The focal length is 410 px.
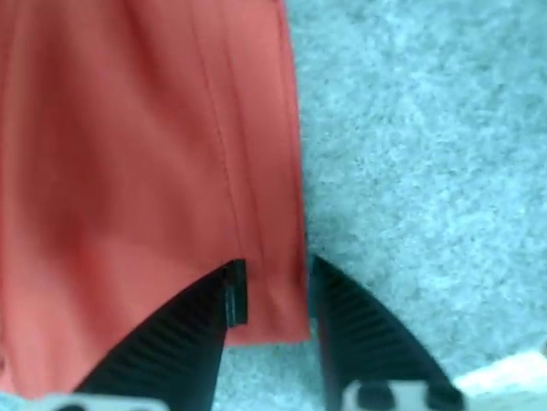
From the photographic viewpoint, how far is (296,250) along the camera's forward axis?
12.3 cm

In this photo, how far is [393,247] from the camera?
134 millimetres

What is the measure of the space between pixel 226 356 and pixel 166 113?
9.3 centimetres

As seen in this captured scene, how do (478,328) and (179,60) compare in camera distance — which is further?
(478,328)

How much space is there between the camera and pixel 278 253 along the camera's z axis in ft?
0.40

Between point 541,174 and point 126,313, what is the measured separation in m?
0.13

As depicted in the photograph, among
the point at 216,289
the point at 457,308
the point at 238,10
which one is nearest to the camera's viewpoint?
the point at 238,10

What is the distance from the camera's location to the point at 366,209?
0.413 feet

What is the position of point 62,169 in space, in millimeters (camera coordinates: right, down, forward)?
(-56, -10, 110)

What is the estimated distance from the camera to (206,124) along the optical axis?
0.11 meters

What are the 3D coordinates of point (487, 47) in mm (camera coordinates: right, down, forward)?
(53, -39, 103)

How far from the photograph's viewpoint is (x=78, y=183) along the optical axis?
11.2cm

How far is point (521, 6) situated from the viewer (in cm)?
9.9

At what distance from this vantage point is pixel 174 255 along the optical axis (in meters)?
0.12

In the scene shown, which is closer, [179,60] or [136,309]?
[179,60]

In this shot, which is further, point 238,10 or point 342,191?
point 342,191

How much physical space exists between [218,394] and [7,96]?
4.92 inches

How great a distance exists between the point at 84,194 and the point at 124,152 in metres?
0.02

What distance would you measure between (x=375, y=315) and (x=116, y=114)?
82 mm

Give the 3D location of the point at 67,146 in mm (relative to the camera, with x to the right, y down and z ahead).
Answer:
(-54, -15, 107)

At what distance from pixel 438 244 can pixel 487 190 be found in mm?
22

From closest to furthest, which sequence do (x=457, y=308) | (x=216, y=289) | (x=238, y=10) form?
(x=238, y=10)
(x=216, y=289)
(x=457, y=308)

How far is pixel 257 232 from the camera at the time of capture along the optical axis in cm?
12.0
